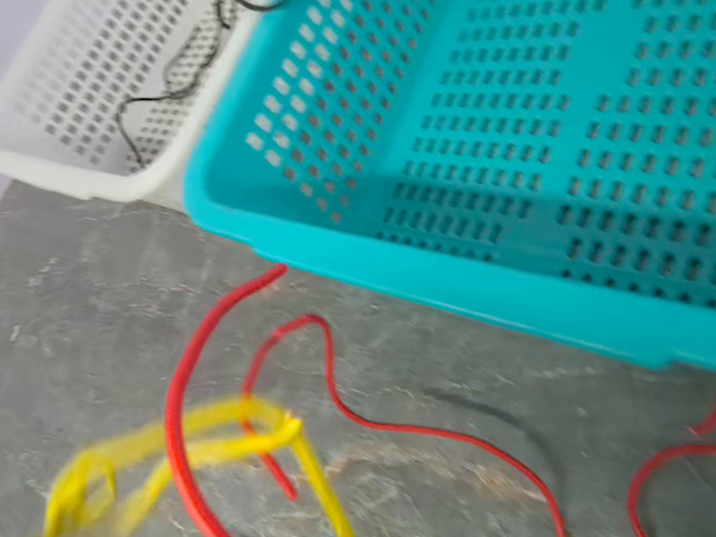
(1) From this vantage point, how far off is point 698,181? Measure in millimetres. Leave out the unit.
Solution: 260
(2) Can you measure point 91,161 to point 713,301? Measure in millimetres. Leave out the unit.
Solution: 446
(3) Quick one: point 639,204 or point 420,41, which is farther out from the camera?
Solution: point 420,41
